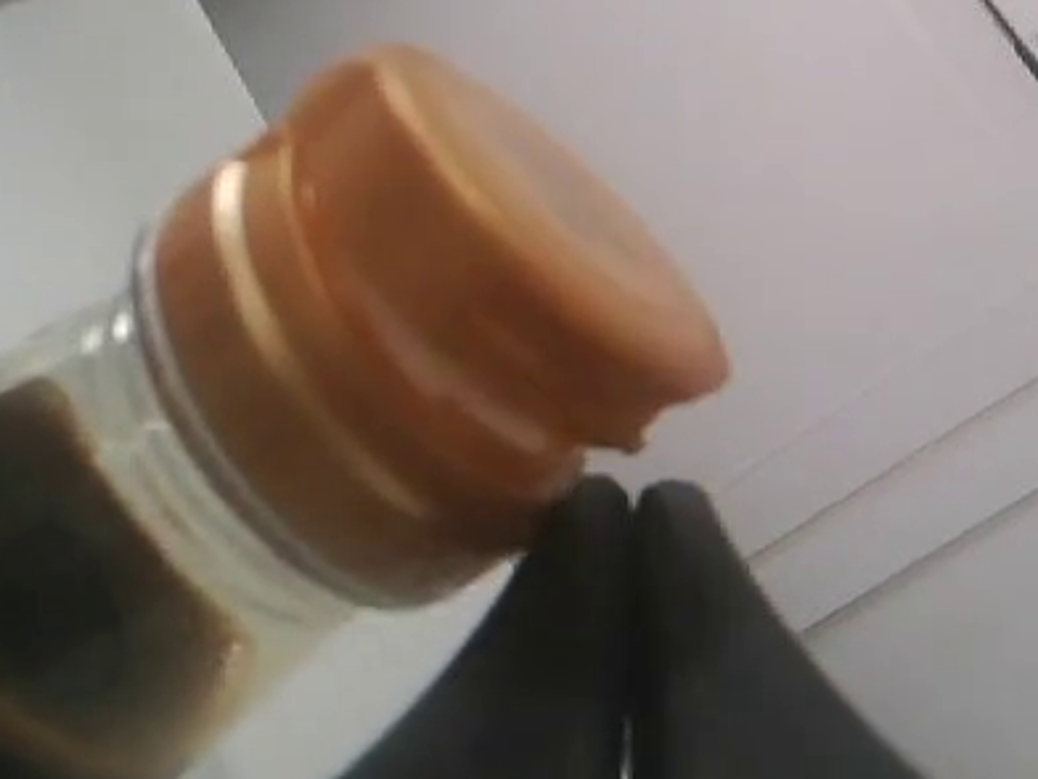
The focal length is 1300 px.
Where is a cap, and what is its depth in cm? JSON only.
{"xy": [414, 308], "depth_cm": 9.6}
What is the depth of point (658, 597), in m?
0.094
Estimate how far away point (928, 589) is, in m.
0.999
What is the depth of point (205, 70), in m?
0.682
